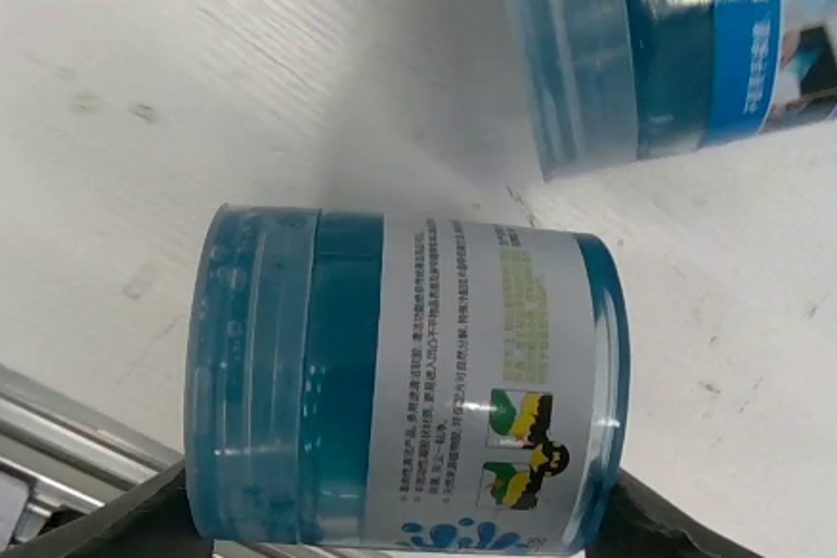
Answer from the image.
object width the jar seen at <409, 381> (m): 0.069
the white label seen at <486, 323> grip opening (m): 0.034
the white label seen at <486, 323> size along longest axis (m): 0.055
